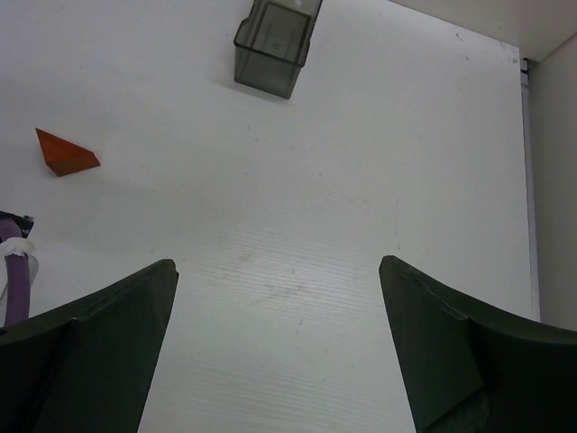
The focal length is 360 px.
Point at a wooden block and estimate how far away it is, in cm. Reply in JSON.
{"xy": [67, 158], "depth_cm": 33.6}
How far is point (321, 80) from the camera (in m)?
0.463
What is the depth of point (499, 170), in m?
0.480
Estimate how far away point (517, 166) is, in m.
0.489
